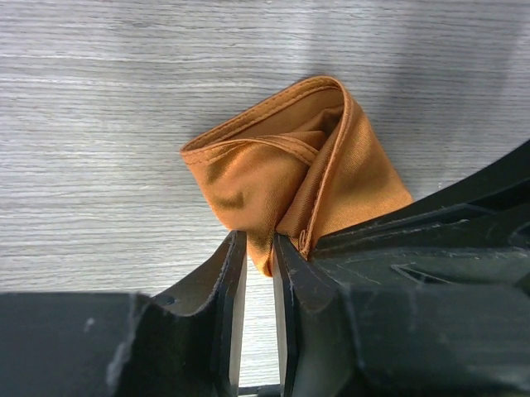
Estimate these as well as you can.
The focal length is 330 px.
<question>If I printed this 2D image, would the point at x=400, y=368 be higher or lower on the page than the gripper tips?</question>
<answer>lower</answer>
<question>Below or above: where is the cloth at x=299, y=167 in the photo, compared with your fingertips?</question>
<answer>above</answer>
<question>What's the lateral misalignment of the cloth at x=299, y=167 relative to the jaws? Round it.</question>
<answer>right: 2 centimetres</answer>
